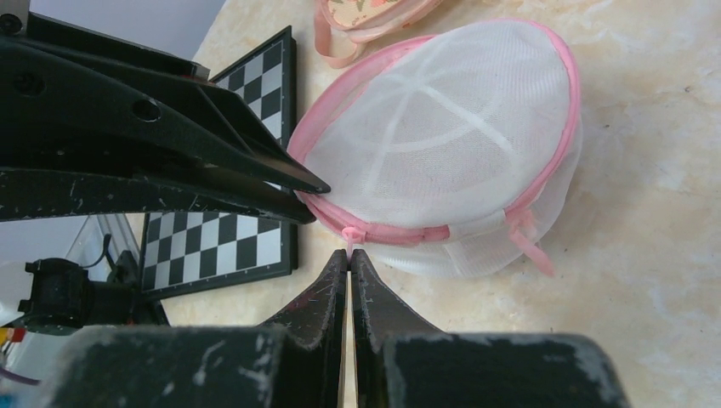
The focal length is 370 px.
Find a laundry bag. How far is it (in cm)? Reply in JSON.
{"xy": [439, 136], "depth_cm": 17.2}
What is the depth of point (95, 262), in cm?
67.6
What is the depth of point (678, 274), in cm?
21.3
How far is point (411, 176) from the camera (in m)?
0.169
